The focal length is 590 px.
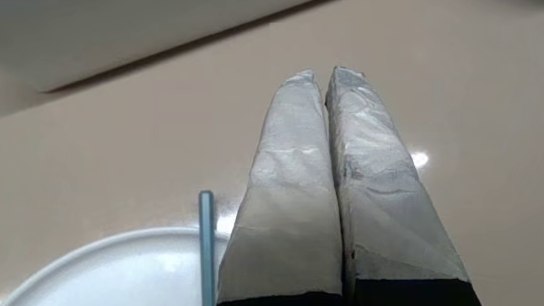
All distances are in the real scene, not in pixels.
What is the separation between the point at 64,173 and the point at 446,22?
24.5 centimetres

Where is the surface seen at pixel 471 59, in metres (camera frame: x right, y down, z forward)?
(0.122, -0.057, 0.358)

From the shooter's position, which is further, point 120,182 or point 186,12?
point 120,182

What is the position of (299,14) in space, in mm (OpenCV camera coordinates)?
(17, -85, 359)

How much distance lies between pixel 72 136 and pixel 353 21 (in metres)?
0.180

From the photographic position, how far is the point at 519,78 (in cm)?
35.7

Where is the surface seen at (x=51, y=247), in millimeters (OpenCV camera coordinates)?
(-120, 51, 324)

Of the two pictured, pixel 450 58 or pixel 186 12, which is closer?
pixel 186 12

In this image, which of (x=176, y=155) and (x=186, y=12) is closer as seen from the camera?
(x=186, y=12)

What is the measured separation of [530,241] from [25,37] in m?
0.283

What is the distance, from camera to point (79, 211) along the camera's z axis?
329mm

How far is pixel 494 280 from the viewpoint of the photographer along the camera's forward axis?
13.03 inches

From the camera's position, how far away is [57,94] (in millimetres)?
342

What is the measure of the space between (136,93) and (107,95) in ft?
0.055

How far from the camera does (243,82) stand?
1.141 ft

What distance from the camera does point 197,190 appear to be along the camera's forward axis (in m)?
0.333

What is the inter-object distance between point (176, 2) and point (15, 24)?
0.070 m

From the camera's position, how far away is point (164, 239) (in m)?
0.321

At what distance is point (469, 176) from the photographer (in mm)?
342

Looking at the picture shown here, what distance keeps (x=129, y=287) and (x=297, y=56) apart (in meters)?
0.162

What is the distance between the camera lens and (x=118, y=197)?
1.086ft
